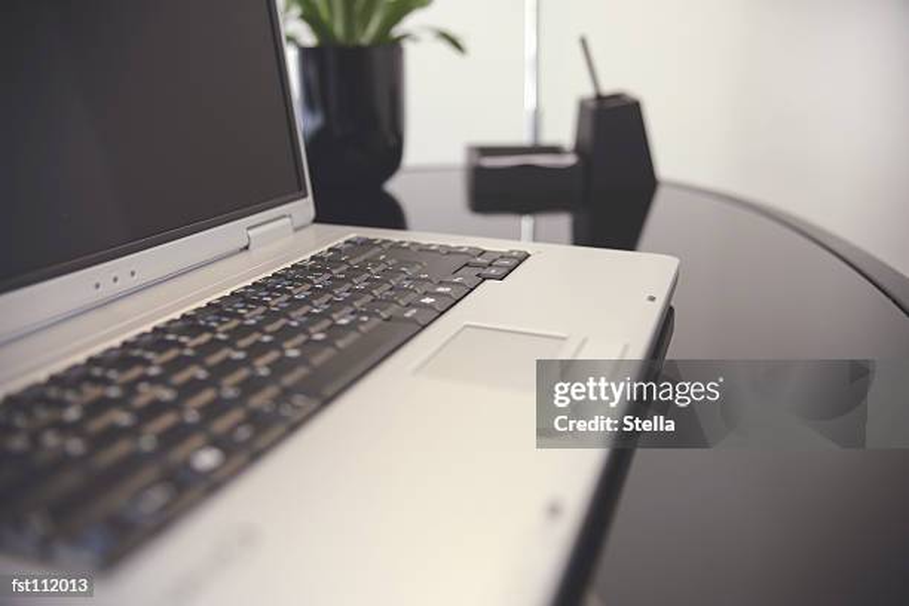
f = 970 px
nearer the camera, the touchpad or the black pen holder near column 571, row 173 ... The touchpad
